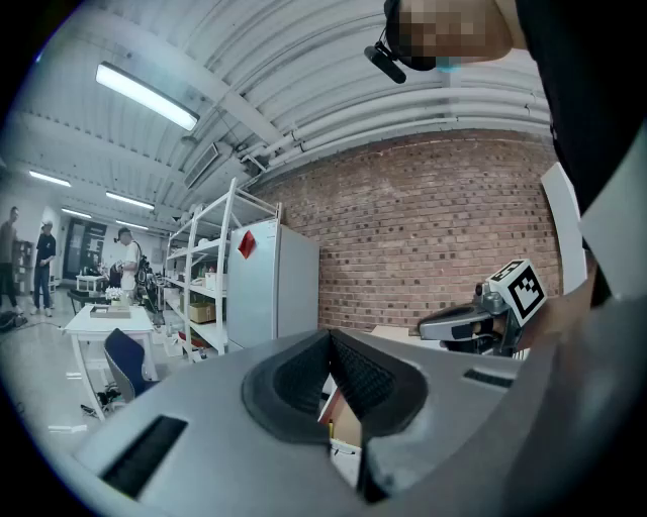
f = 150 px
I want the depth gap: how far behind the point at (351, 275) is the point at (260, 175) in inches? Roughly is fine. Tell me briefly.
The point at (260, 175) is farther by 22 inches.
Give the pixel coordinates of a brick wall.
(435, 233)
